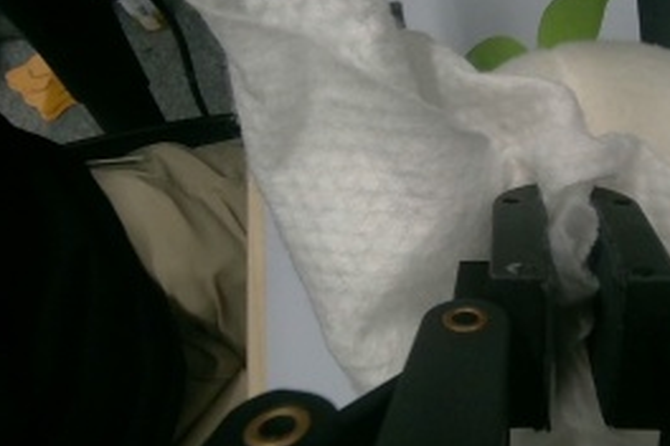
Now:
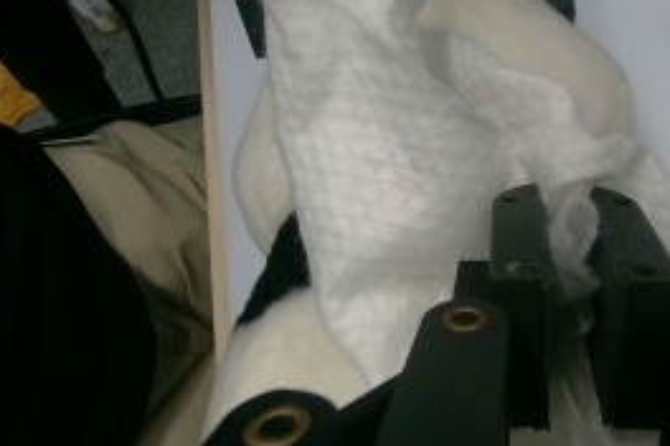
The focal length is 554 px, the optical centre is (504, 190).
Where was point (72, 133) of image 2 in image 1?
[115, 148]
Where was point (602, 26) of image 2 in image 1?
hidden
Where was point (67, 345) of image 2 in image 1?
[102, 375]
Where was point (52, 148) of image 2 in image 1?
[97, 169]
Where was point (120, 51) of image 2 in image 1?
[162, 50]
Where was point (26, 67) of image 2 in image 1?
[77, 80]
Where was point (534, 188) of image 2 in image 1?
moved
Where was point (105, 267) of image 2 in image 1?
[142, 295]
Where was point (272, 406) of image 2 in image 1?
on the gripper
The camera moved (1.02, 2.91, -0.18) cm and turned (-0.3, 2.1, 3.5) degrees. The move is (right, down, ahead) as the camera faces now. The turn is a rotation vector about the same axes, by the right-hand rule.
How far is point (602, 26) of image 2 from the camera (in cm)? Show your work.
Match in image 1: hidden, so can't triangulate
Depth by eye: about 29.7 cm
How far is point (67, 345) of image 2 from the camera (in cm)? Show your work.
Match in image 1: (102, 375)
Lens distortion: small
Without the rotation = (102, 375) rotated by (0.3, -2.1, -3.5) degrees = (83, 402)
Shift in y = 402 - 345 = 57 px
Pixels from centre = 402 - 190 = 212 px
Depth = (focal length * move down - pixels from centre * move ahead) / shift = (554 * 2.91 - 212 * (-0.18)) / 57 = (1612.14 - (-38.16)) / 57 = 1650.3 / 57 = 29.0 cm
